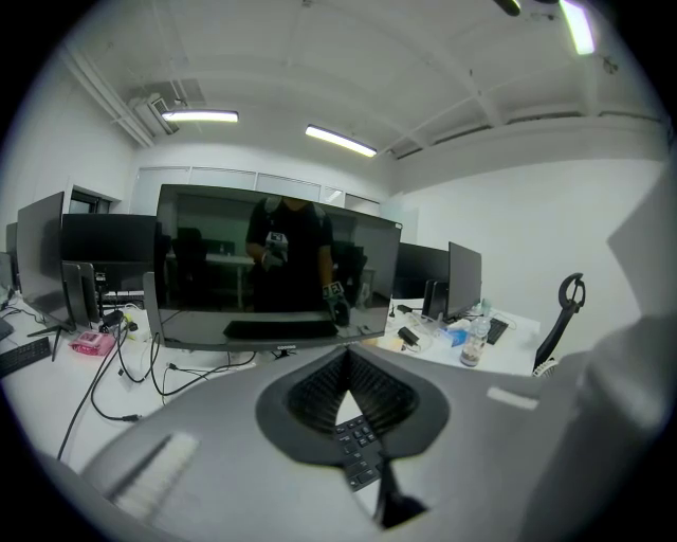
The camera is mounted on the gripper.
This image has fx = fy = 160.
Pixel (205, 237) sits 26.2 centimeters from the camera.
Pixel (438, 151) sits 235.4 centimeters from the camera.
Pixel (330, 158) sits 273.3 centimeters from the camera.
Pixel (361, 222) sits 39.7 centimeters from the camera.
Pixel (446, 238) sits 228.5 centimeters from the camera.
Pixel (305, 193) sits 268.2 centimeters from the camera.
